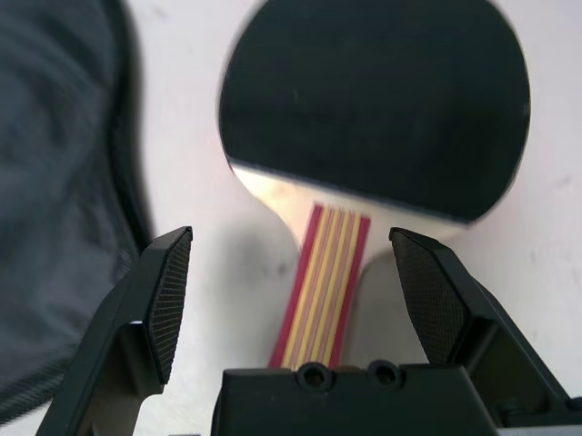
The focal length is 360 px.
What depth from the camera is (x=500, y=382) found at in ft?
0.263

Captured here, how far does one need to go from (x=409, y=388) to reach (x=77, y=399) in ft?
0.193

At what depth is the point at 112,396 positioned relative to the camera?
0.073 metres

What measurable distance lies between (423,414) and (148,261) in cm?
7.6

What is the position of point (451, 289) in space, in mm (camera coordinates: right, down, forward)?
(43, 18, 92)

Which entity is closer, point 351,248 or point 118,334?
point 118,334

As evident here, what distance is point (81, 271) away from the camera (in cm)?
18.1

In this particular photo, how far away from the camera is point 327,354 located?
17.0 centimetres

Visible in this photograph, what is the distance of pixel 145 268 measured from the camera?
96 mm

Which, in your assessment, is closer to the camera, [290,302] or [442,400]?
[442,400]

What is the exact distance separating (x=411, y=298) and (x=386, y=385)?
2.36 inches

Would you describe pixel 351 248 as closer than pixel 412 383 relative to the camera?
No

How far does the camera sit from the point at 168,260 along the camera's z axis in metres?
0.101

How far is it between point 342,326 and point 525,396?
4.09 inches

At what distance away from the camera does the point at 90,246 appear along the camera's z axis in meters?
0.184

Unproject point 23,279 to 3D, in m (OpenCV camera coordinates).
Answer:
(-0.134, 0.032, 0.181)

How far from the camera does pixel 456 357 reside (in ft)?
0.295

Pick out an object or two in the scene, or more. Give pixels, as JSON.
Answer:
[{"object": "paddle", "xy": [373, 100]}]
